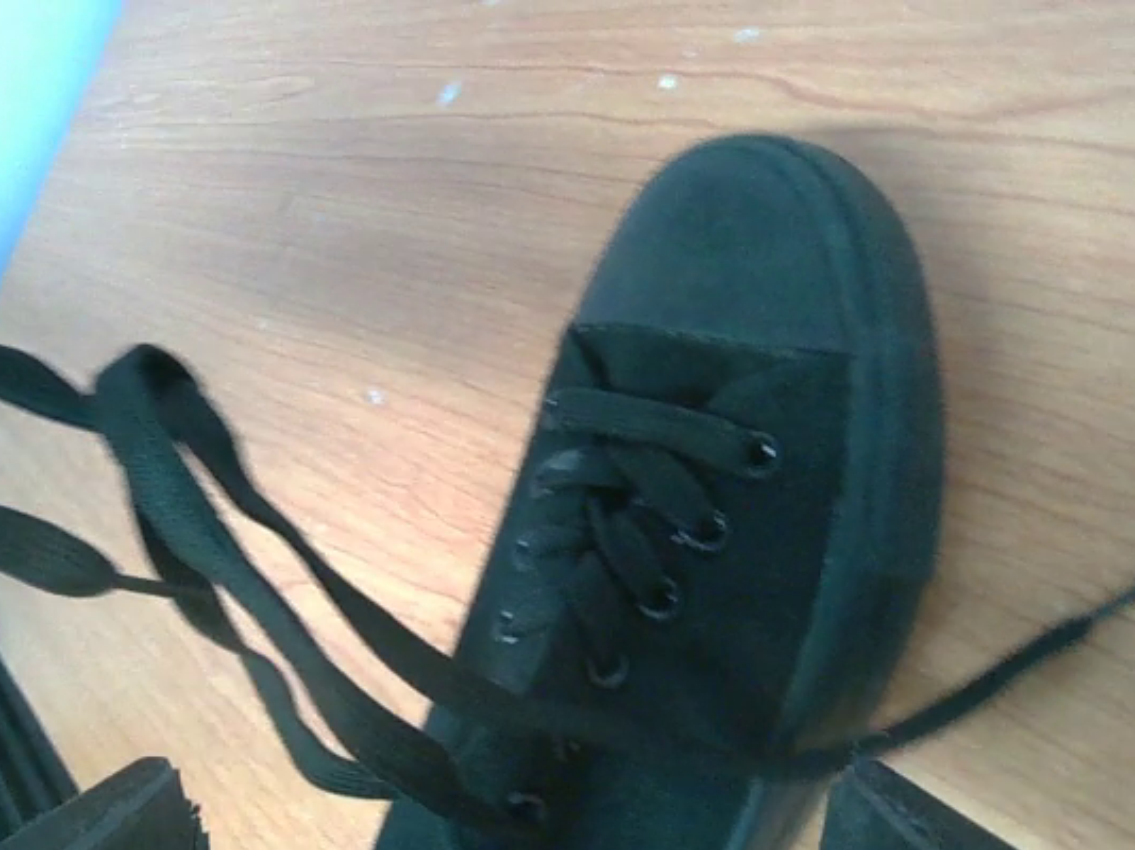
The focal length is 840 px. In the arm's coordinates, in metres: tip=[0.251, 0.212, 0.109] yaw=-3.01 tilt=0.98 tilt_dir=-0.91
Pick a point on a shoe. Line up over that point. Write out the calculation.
Shoe: pixel (710, 564)
Spot straight below the gripper: (756, 809)
Error right in the picture ≈ 0.000 m
Error up in the picture ≈ 0.043 m
Picture right, in the arm's axes = (cos(yaw), sin(yaw)) = (cos(-3.01), sin(-3.01)) = (-0.991, -0.131)
Picture up, in the arm's axes = (-sin(yaw), cos(yaw)) = (0.131, -0.991)
Move = error right * picture right + error up * picture up = 0.000 * (-0.991, -0.131) + 0.043 * (0.131, -0.991) = (0.006, -0.043) m
New position = tip + move = (0.251, 0.212) + (0.006, -0.043) = (0.257, 0.169) m
Length of the move = sqrt(0.006^2 + (-0.043)^2) = 0.043 m
Lined up already (within 0.02 m)? 0.043 >= 0.02, so no
